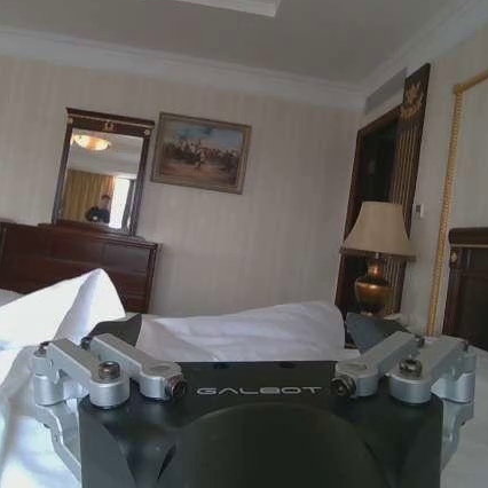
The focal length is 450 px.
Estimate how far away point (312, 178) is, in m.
4.01
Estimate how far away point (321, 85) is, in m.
4.04
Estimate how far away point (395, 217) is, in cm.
263.0
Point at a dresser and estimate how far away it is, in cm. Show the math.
Pixel: (41, 256)
Edges: (0, 252), (153, 277)
Apparent size = √((153 - 0)² + (277 - 252)²) = 155 px
Actual size ≈ 114.4 cm
Depth = focal length · actual size / apparent size = 450 · 114.4 / 155 = 332.1 cm
